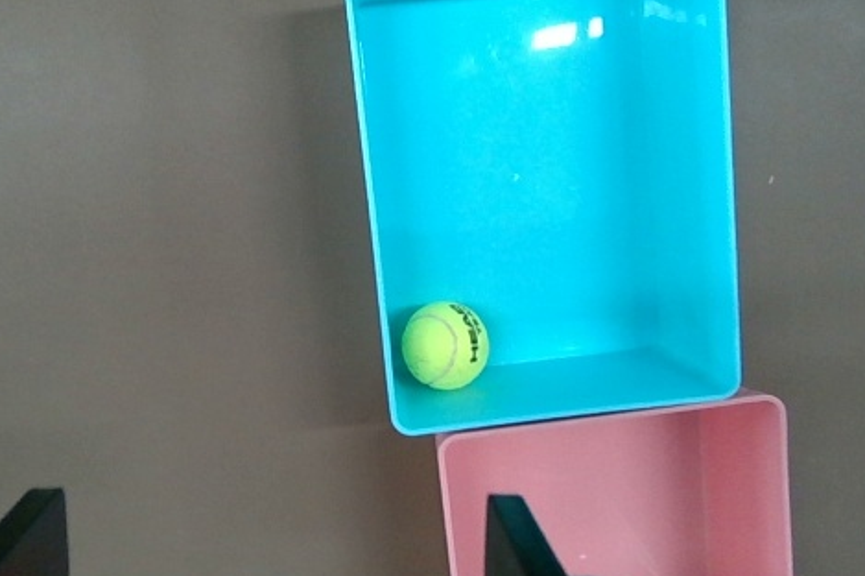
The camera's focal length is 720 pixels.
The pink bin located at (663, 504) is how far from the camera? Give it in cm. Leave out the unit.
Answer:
59.8
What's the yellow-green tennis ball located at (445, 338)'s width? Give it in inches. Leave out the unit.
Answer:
2.5
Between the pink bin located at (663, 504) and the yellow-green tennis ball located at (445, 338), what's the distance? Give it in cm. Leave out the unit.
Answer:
25.9
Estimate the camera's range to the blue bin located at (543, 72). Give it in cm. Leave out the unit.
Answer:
55.5
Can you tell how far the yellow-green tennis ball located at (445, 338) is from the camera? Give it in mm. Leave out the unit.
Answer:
522
